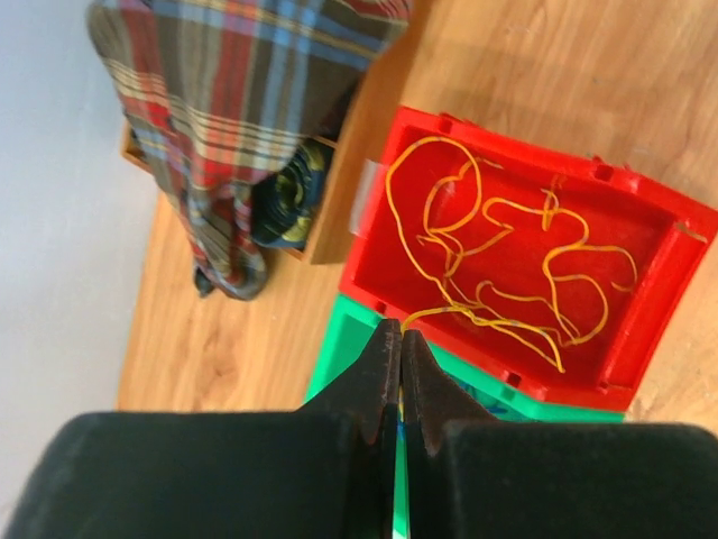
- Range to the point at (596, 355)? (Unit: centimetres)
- It's about 29.0 centimetres away.
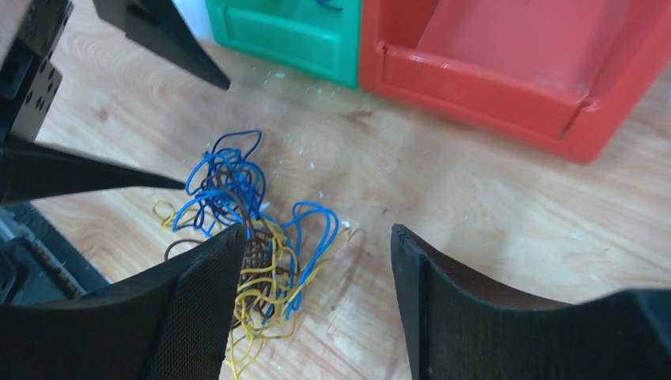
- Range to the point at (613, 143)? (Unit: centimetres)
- It's about 16.8 centimetres away.
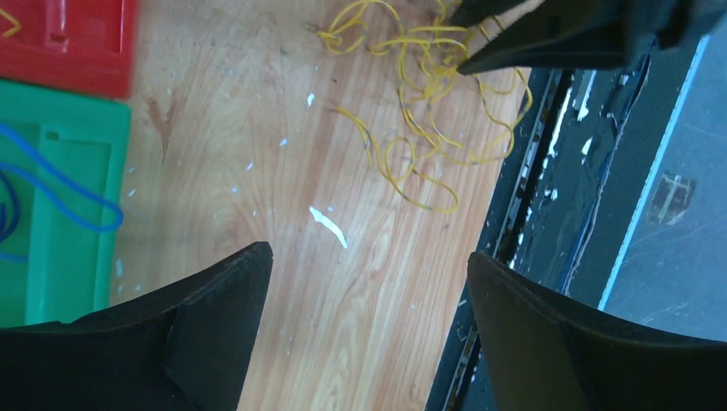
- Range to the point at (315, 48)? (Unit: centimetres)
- It's about 18.7 centimetres away.
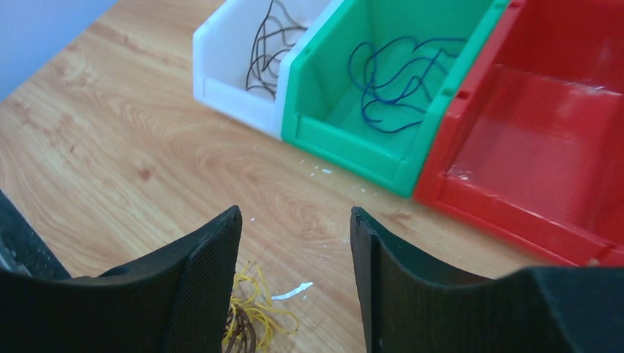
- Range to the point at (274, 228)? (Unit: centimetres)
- It's about 27.2 centimetres away.
